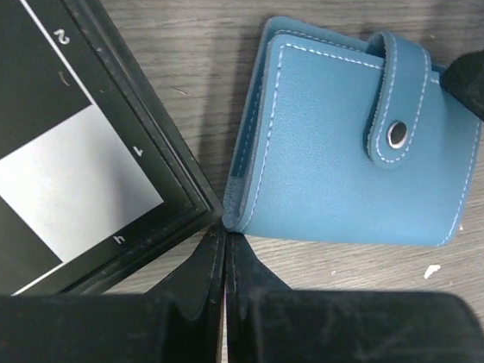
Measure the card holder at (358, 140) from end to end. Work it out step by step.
Actual size: about 7.6 cm
Endpoints: (341, 241), (370, 40)
Size in pixels = sqrt((370 - 341)^2 + (241 - 40)^2) = 203 px
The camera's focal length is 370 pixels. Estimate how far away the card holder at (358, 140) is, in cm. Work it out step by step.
Depth = focal length * actual size / size in pixels = 370 * 7.6 / 203 = 13.9 cm
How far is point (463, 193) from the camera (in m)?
0.156
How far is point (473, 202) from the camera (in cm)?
19.2
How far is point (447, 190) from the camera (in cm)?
15.3
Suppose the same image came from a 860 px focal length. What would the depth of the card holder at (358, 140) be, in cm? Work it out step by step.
Depth = focal length * actual size / size in pixels = 860 * 7.6 / 203 = 32.2 cm
